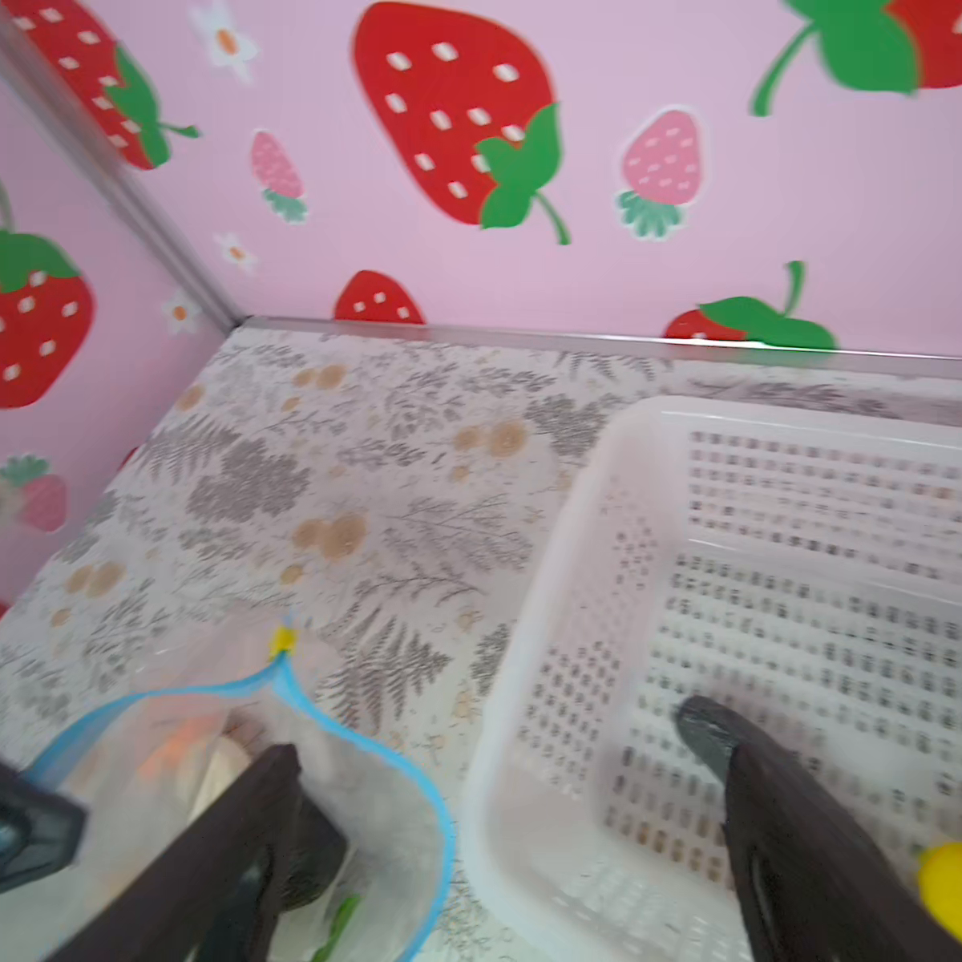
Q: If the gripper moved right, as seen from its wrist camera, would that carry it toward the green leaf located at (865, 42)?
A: yes
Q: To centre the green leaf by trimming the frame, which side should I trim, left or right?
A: left
